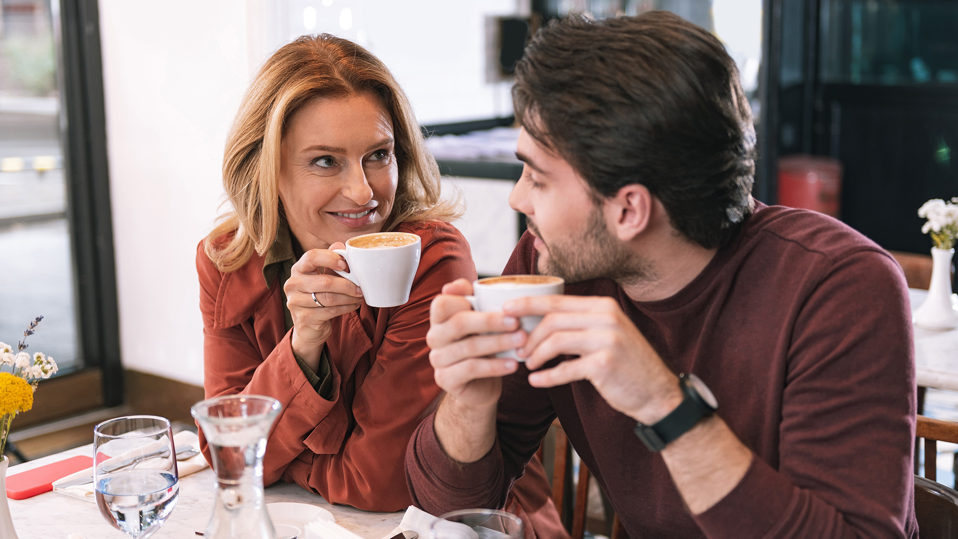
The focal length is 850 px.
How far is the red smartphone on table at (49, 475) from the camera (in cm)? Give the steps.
Opposite edges: (6, 489), (92, 464)
Actual size parallel to the image plane: about 13.9 cm
Size in pixels = sqrt((92 - 6)^2 + (489 - 464)^2) = 90 px
Depth = focal length * actual size / size in pixels = 850 * 13.9 / 90 = 131.3 cm
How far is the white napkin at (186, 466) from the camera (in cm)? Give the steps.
Opposite edges: (53, 491), (197, 435)
Actual size parallel to the image plane: about 24.4 cm
Size in pixels = sqrt((197 - 53)^2 + (491 - 435)^2) = 155 px
Depth = focal length * actual size / size in pixels = 850 * 24.4 / 155 = 133.8 cm
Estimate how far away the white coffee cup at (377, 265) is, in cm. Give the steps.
Opposite edges: (333, 250), (421, 250)
Actual size parallel to the image plane: about 13.1 cm
Size in pixels = 421 - 333 = 88 px
Depth = focal length * actual size / size in pixels = 850 * 13.1 / 88 = 126.5 cm
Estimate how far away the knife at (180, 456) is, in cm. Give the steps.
Opposite edges: (53, 483), (197, 448)
Actual size parallel to the image plane: about 22.7 cm
Size in pixels = sqrt((197 - 53)^2 + (483 - 448)^2) = 148 px
Depth = focal length * actual size / size in pixels = 850 * 22.7 / 148 = 130.4 cm
